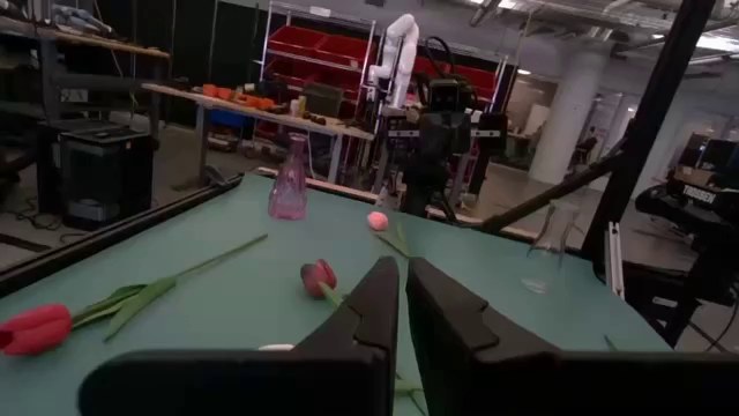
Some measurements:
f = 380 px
**Question:** Pulling the long leaf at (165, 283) to centre it in the picture: is the leading edge its left or right side?
**Answer:** Right

**Question:** To place a caption next to the long leaf inside the gap between the long leaf and the gripper, should it sit to the right or left of the long leaf?
**Answer:** Right

